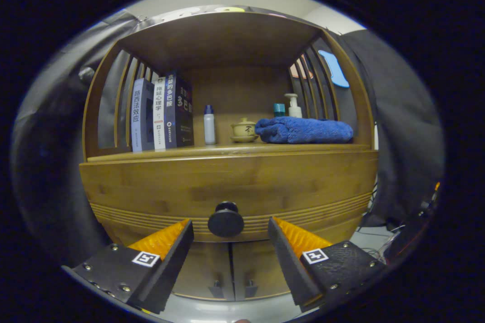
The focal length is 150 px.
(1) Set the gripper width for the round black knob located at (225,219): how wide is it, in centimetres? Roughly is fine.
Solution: around 4 centimetres
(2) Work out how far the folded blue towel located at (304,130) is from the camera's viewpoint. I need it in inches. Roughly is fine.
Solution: around 9 inches
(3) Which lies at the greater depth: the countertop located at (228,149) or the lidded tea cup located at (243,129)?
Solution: the lidded tea cup
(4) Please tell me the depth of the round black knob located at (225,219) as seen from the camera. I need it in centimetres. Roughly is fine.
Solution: around 15 centimetres
